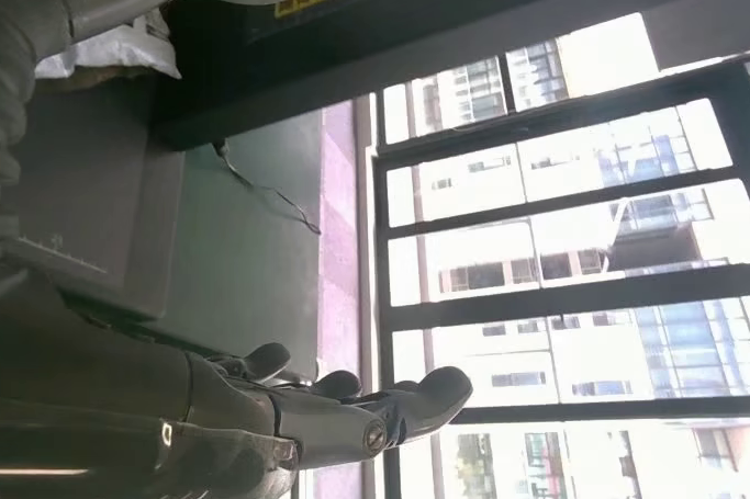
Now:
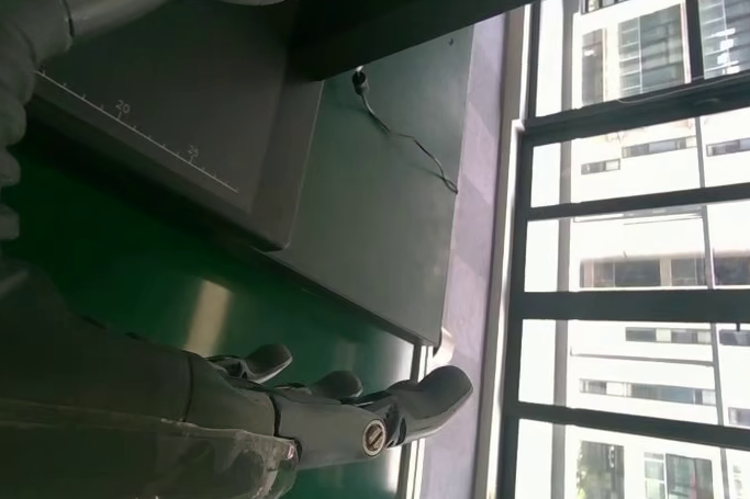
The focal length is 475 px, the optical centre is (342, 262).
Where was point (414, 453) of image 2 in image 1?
[305, 485]
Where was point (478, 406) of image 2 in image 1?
hidden
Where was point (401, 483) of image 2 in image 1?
out of view
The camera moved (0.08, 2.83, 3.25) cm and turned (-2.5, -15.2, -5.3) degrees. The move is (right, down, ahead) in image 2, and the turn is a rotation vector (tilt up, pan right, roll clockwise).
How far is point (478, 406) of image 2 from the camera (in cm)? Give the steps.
Match in image 1: hidden, so can't triangulate
Estimated depth ≈ 216.7 cm
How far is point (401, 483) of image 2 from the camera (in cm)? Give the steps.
Match in image 1: out of view, so can't triangulate
Estimated depth ≈ 63.8 cm
